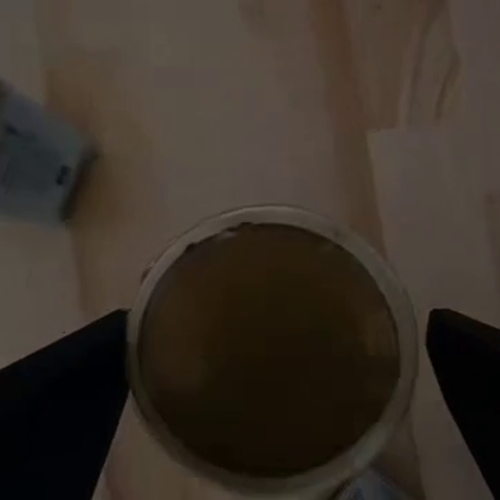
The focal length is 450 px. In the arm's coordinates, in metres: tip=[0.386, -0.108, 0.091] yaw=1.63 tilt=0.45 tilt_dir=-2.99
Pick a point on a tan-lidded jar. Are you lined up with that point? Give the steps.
Tan-lidded jar: at (272, 321)
Where the gripper would land: (287, 332)
Gap right in the picture ≈ -0.005 m
Gap up in the picture ≈ 0.003 m
Picture right, in the arm's axes = (cos(yaw), sin(yaw)) = (cos(1.63), sin(1.63)) = (-0.059, 0.998)
Picture up, in the arm's axes = (-sin(yaw), cos(yaw)) = (-0.998, -0.059)
Move = gap right × picture right + gap up × picture up = -0.005 × (-0.059, 0.998) + 0.003 × (-0.998, -0.059) = (-0.003, -0.005) m
Target = tip + move = (0.386, -0.108) + (-0.003, -0.005) = (0.383, -0.113) m
Distance to move = √((-0.003)² + (-0.005)²) = 0.006 m
Lined up (within 0.02 m)? 0.006 < 0.02, so yes
